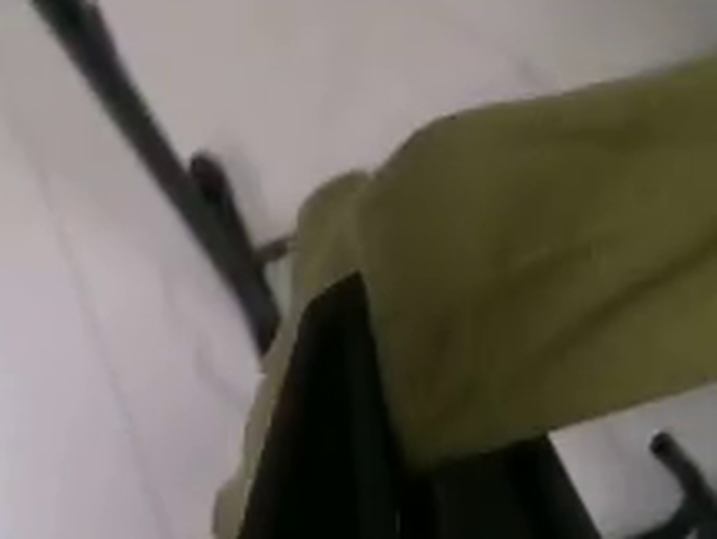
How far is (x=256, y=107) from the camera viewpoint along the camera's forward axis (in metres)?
1.18

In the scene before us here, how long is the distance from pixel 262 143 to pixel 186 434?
1.068ft

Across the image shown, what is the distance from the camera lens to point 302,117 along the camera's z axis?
116.6 cm

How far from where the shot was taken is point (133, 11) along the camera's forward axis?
4.051 feet

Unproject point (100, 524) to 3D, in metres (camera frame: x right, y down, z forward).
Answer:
(-0.250, 0.247, 1.013)

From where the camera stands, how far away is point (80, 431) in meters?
1.05

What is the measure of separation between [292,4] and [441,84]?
19.7cm

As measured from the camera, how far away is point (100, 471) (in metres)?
1.03

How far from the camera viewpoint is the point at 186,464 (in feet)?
3.37

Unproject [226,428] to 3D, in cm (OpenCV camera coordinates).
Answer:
(-13.0, 15.6, 104.1)

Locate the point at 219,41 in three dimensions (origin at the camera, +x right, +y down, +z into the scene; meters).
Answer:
(-0.157, -0.254, 1.211)

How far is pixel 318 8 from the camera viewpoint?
121.5 centimetres

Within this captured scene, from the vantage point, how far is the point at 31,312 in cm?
110.4

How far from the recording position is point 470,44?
3.867ft
